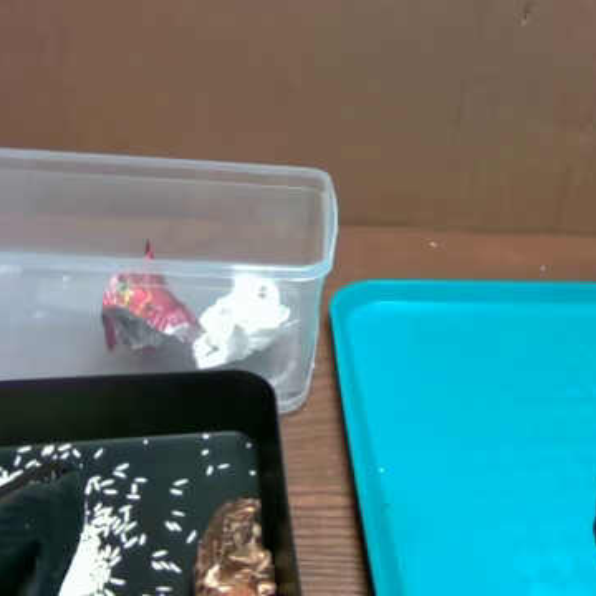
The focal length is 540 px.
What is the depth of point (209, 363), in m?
0.335
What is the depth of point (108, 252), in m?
0.466
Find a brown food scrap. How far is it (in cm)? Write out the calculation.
Position in the image: (235, 570)
Edge pixels: (199, 547), (262, 547)
Size in pixels = 262 - 199 = 63 px
Real size ~ 2.8 cm
Depth = focal length * real size / size in pixels = 540 * 2.8 / 63 = 24.0 cm
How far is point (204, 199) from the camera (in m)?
0.443
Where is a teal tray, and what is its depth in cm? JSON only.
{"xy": [527, 386], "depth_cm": 38.5}
